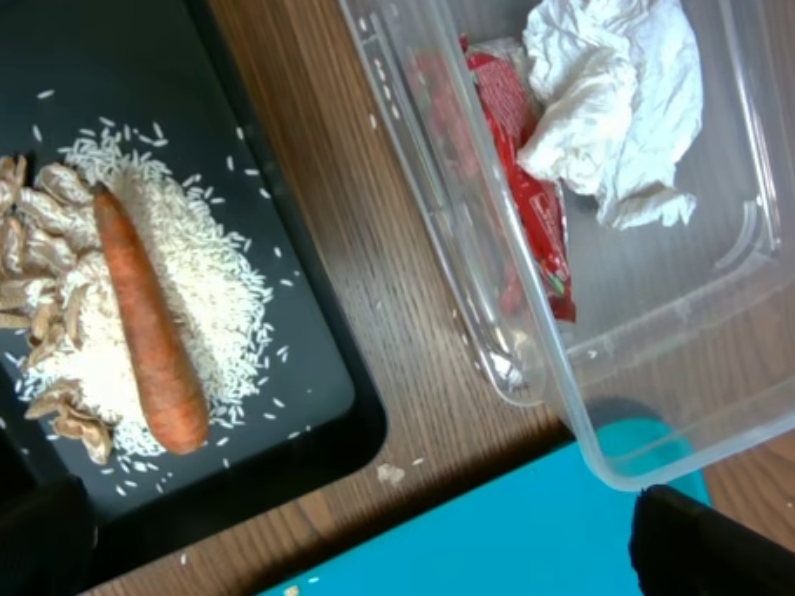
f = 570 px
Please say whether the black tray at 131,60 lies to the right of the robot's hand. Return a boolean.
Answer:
False
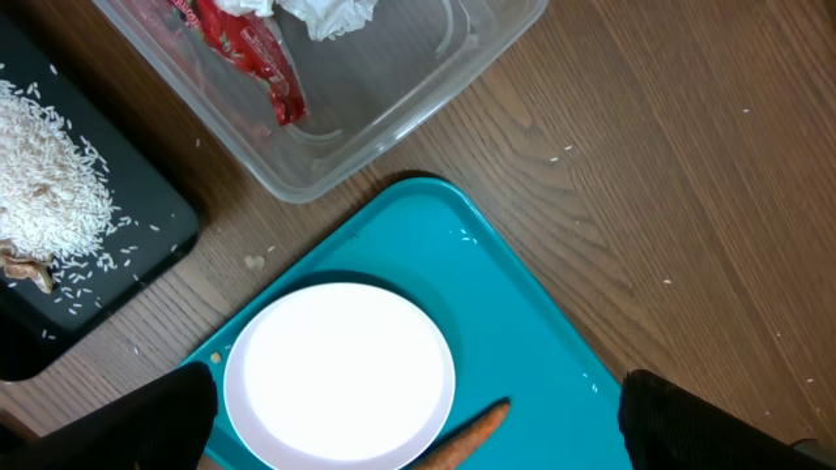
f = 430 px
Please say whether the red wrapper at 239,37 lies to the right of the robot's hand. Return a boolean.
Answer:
False
